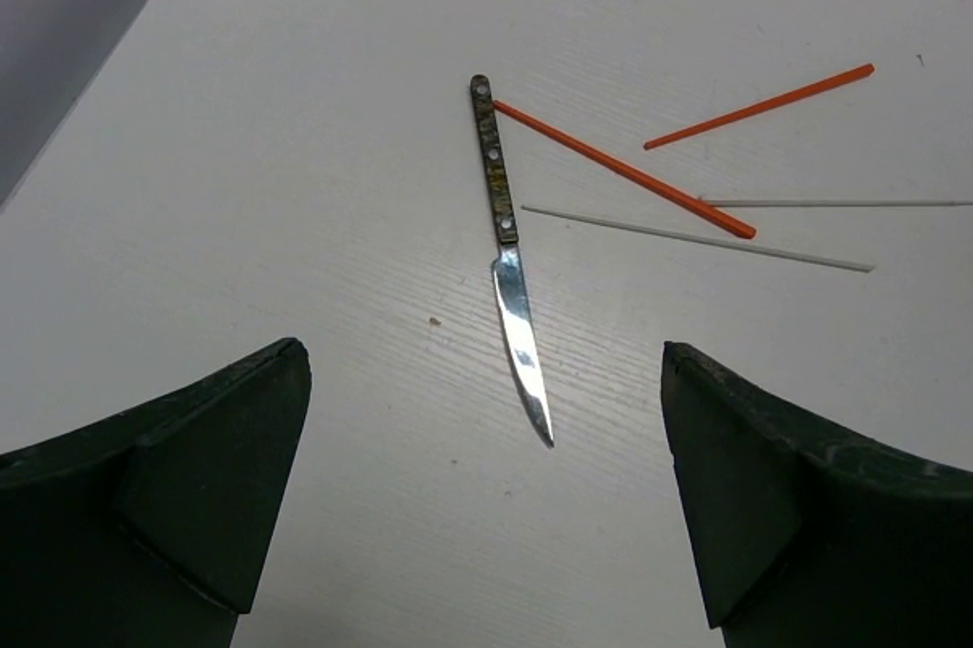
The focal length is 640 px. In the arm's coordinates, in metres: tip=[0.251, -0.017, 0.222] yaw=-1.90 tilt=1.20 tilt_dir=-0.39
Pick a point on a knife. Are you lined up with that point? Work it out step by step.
Knife: pixel (509, 254)
Where the gripper would land if lowered vertically: (436, 432)
Gap right in the image ≈ 0.039 m
Gap up in the image ≈ 0.105 m
Image right, in the arm's axes = (cos(yaw), sin(yaw)) = (cos(-1.90), sin(-1.90)) = (-0.323, -0.946)
Image up, in the arm's axes = (-sin(yaw), cos(yaw)) = (0.946, -0.323)
Move = gap right · image right + gap up · image up = 0.039 · (-0.323, -0.946) + 0.105 · (0.946, -0.323) = (0.087, -0.071) m
Target = tip + move = (0.251, -0.017) + (0.087, -0.071) = (0.338, -0.088) m
Distance to move = √(0.087² + (-0.071)²) = 0.112 m
Lined up (within 0.02 m)? 0.112 ≥ 0.02, so no
